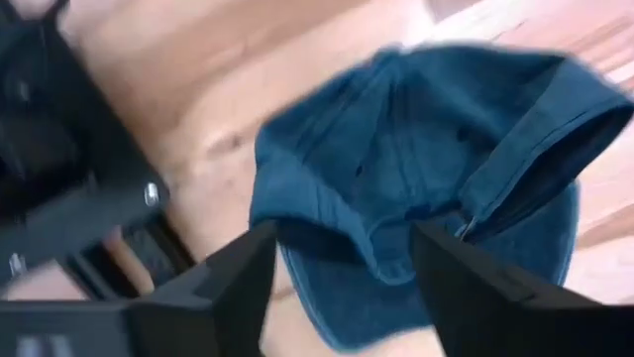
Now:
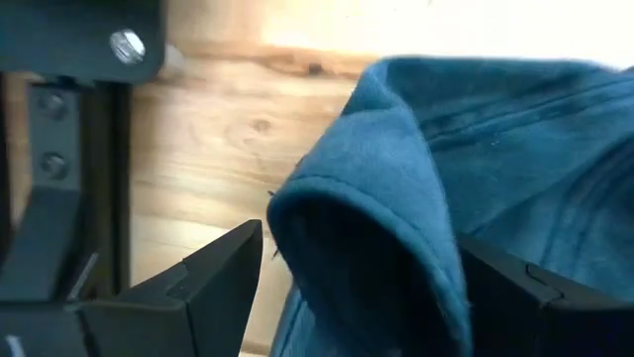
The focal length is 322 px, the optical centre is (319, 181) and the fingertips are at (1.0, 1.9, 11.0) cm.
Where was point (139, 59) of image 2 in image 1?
[157, 197]
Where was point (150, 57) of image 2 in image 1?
[162, 191]
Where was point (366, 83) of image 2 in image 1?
[258, 147]
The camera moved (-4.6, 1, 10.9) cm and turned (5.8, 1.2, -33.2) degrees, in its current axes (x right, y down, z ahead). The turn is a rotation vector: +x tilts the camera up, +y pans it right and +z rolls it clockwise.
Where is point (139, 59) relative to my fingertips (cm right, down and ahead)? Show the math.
Same point in image 1: (157, 197)
Lens distortion: small
Without the rotation = (157, 197) rotated by (-5.8, -1.2, 33.2) degrees = (158, 134)
Disparity in y = 134 - 59 = 75 px
Pixels from centre = 134 - 181 = -47 px
Depth = (focal length * move down - pixels from centre * move ahead) / disparity = (322 * 1 - (-47) * 10.9) / 75 = (322 - (-512.3)) / 75 = 834.3 / 75 = 11.1 cm
Right of the camera = (x - centre x) * depth / focal length = (139 - 319) * 11.1 / 322 = -6.2 cm
Down from the camera = (y - centre y) * depth / focal length = (59 - 181) * 11.1 / 322 = -4.2 cm
From the fingertips = (right, down, depth) - fingertips = (-6.2, -4.2, 11.1) - (1.0, 1.9, 11.0) = (-7.2, -6.1, 0.1) cm
Is that point where the fingertips would close? no
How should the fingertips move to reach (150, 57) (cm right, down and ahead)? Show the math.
Same point in image 1: (162, 191)
Lens distortion: small
Without the rotation = (162, 191) rotated by (-5.8, -1.2, 33.2) degrees = (166, 132)
Disparity in y = 132 - 57 = 75 px
Pixels from centre = 132 - 181 = -49 px
Depth = (focal length * move down - pixels from centre * move ahead) / disparity = (322 * 1 - (-49) * 10.9) / 75 = (322 - (-534.1)) / 75 = 856.1 / 75 = 11.4 cm
Right of the camera ≈ -6.1 cm
Down from the camera ≈ -4.5 cm
From the fingertips = (right, down, depth) - fingertips = (-6.1, -4.5, 11.4) - (1.0, 1.9, 11.0) = (-7.1, -6.4, 0.4) cm
Is that point where the fingertips would close? no
